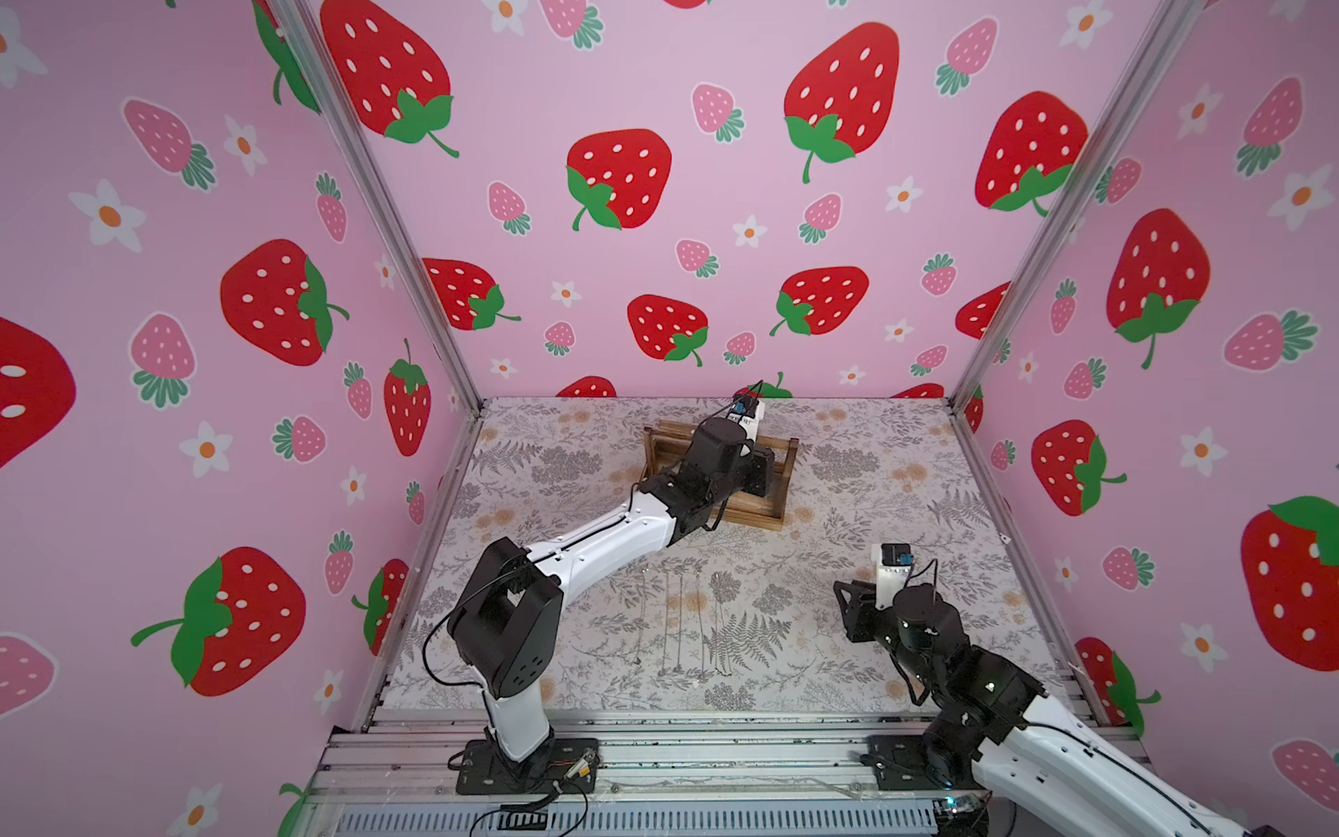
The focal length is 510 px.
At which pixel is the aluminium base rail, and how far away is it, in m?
(666, 773), 0.754 m
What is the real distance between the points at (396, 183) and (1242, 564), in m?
1.347
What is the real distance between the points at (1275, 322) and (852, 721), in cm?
75.2
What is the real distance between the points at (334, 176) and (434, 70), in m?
0.225
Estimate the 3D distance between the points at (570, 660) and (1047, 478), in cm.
94.0
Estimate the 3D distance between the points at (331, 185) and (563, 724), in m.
0.924
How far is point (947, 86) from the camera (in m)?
0.782
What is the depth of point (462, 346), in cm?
113.9
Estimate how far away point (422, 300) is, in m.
1.013
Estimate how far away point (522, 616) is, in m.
0.460
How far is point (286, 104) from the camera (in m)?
0.703
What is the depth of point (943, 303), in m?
1.067
